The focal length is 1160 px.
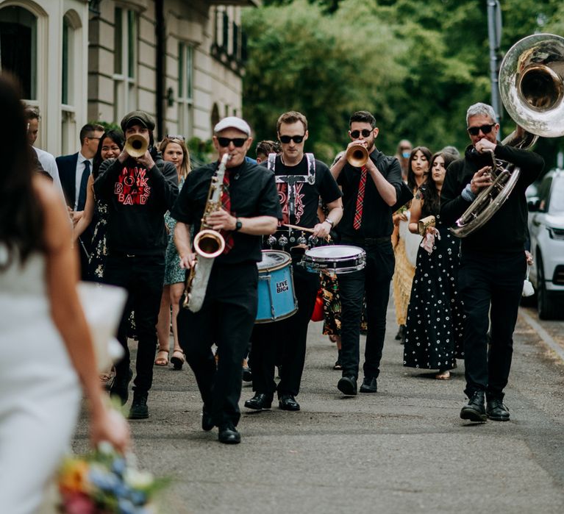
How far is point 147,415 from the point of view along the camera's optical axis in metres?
7.88

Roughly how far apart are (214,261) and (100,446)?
3720mm

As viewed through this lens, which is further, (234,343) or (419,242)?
(419,242)

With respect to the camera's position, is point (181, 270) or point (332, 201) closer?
point (332, 201)

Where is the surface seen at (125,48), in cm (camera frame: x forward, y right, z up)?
(1891, -256, 341)

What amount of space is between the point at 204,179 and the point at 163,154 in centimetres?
336

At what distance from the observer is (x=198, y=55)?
24827 mm

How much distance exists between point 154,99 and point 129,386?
40.9ft

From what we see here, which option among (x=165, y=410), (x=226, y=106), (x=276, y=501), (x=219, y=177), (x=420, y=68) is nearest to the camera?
(x=276, y=501)

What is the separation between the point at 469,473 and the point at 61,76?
9.52 metres

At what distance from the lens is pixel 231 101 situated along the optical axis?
30765 mm

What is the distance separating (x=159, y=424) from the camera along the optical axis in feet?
25.1

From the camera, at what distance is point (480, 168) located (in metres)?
7.94

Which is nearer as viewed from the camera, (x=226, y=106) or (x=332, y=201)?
(x=332, y=201)

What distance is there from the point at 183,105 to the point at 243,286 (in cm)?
1706

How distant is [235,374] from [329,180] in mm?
1966

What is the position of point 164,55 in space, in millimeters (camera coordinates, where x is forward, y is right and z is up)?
(21046, -2137, 3659)

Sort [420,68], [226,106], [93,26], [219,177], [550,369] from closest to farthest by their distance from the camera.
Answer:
1. [219,177]
2. [550,369]
3. [93,26]
4. [226,106]
5. [420,68]

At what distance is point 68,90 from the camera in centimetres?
1519

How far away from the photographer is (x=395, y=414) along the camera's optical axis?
8195 millimetres

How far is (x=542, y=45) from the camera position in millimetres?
8218

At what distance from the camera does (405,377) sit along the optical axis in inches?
400

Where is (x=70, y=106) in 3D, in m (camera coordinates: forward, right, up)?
(15.14, -2.77, 1.96)
